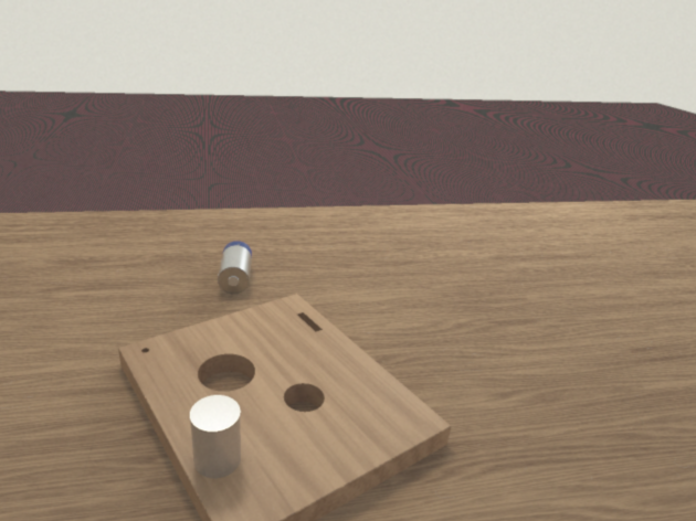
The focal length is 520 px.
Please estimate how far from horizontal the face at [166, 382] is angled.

0°.

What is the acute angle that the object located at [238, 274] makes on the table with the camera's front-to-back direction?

9°.

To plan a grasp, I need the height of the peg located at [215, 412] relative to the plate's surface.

40 mm.

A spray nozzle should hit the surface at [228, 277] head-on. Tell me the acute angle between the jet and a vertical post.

87°.

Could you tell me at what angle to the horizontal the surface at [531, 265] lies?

0°.

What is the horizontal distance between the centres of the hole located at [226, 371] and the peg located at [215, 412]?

85 mm.

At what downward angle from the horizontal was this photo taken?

28°.

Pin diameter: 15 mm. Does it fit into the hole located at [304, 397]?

Yes.

